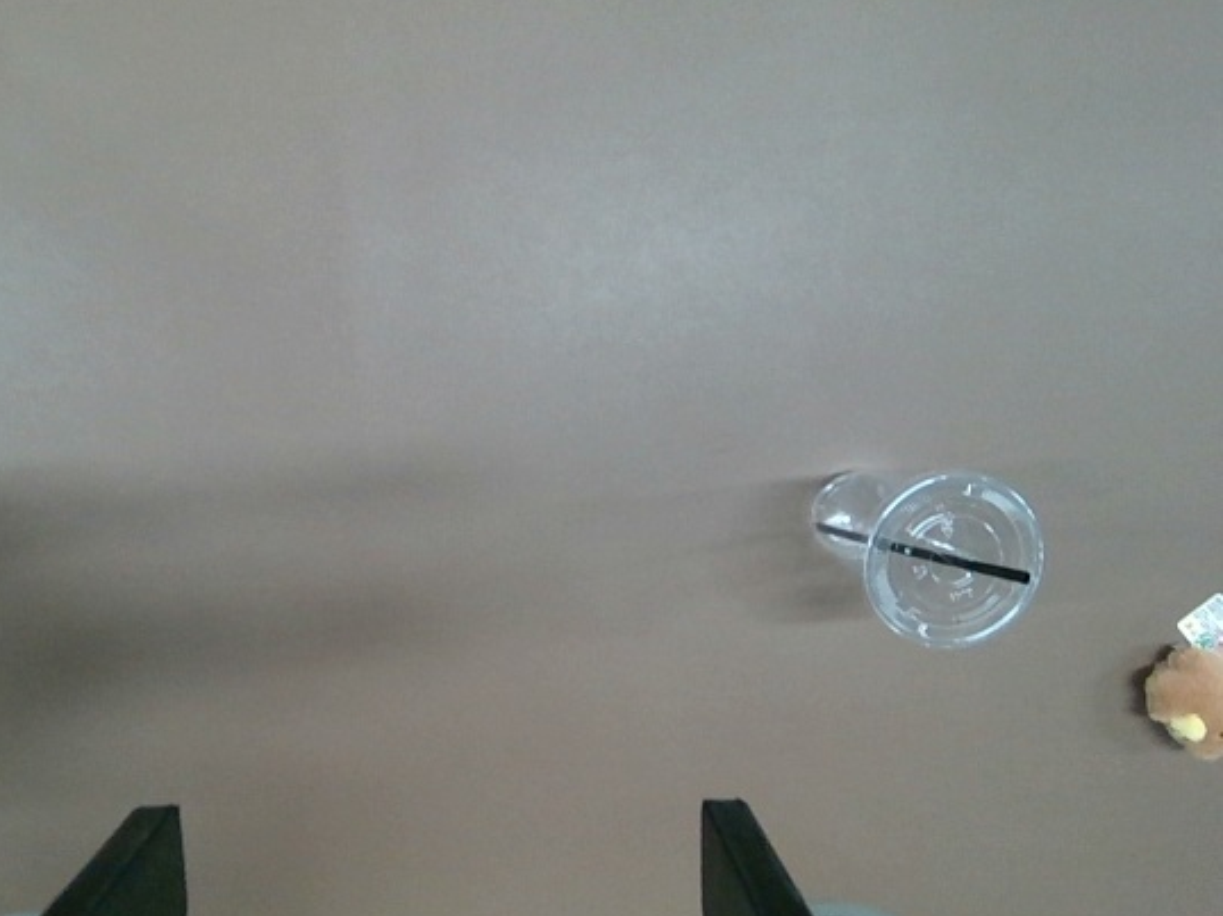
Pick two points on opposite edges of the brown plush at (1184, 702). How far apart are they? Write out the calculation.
Real size ≈ 6.6 cm
Endpoints: (1184, 651), (1184, 744)
Apparent size = 744 - 651 = 93 px
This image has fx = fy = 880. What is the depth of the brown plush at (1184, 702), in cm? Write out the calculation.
Distance = focal length × real size / apparent size = 880 × 6.6 / 93 = 62.5 cm
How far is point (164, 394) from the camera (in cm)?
60.2
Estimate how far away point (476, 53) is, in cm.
56.4
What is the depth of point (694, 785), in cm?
64.8
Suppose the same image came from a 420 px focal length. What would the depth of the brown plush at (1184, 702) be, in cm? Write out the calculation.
Distance = focal length × real size / apparent size = 420 × 6.6 / 93 = 29.8 cm
